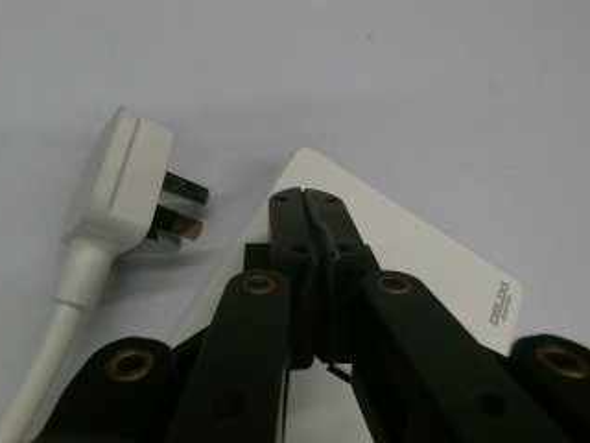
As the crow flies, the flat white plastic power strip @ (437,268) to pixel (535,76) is 0.141 m.
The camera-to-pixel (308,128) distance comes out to 0.159 m.
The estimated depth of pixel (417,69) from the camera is 0.186 m.
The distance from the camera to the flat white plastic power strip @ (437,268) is 0.124 m.
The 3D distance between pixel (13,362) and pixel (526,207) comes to 0.193 m.
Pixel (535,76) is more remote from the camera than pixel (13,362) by 0.099 m.
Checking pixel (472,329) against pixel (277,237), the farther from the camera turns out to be pixel (472,329).
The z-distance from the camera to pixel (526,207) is 0.173 m.
